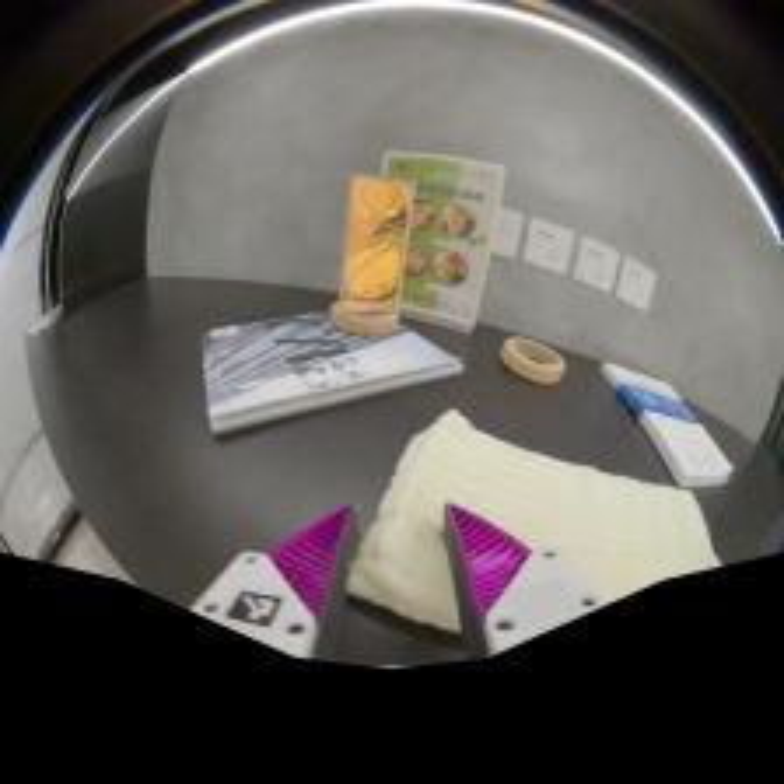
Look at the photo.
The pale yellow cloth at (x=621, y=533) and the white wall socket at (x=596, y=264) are 19.0 inches apart.
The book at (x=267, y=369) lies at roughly 12.7 inches from the camera.
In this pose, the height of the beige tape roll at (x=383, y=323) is 1.4 inches.
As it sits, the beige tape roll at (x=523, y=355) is 1.1 inches tall.
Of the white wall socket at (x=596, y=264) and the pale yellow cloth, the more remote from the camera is the white wall socket.
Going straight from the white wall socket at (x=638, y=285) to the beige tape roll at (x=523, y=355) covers 12.5 inches.
